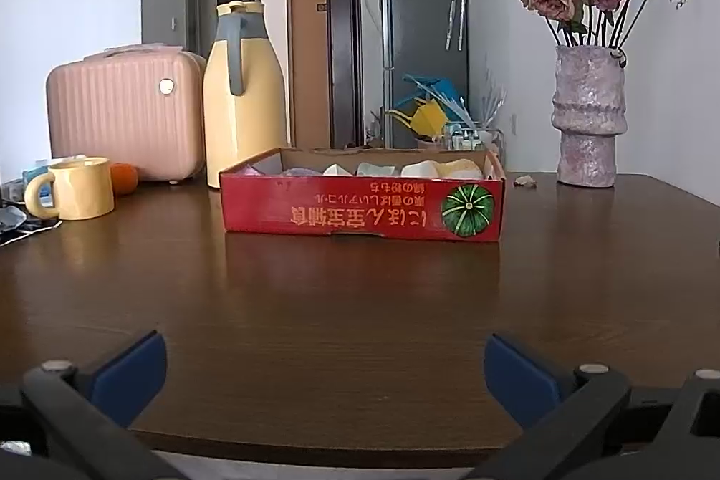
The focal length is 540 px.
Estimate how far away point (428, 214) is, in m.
0.579
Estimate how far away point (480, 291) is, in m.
0.447
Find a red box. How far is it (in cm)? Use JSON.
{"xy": [272, 203], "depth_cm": 61.6}
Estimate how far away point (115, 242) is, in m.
0.613
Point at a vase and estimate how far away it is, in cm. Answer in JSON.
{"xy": [590, 77], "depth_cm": 79.0}
